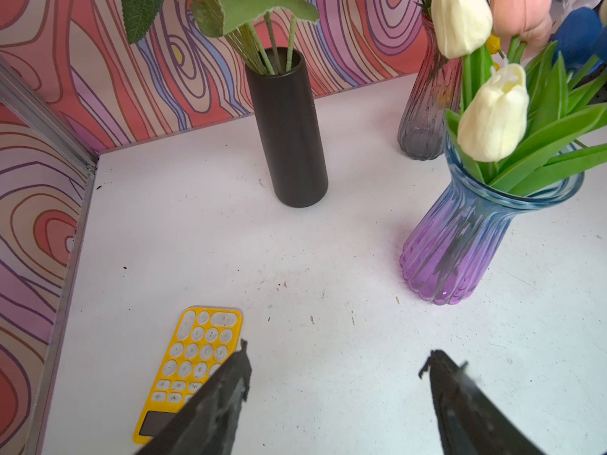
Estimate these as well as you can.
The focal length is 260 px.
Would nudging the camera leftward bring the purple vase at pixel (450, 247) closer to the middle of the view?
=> No
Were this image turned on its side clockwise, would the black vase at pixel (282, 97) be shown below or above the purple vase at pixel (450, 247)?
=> Above
